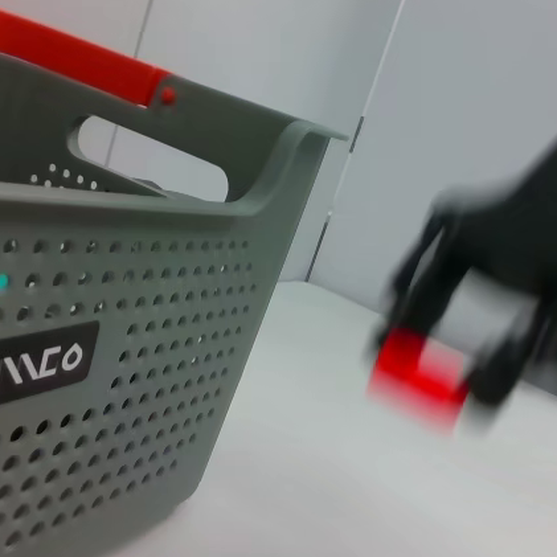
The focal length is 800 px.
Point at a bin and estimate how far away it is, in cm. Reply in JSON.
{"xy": [57, 293], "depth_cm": 24.0}
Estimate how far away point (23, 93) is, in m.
0.474
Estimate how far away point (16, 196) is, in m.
0.204
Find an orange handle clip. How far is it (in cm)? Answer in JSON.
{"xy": [16, 42], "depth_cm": 47.2}
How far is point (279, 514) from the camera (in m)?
0.423
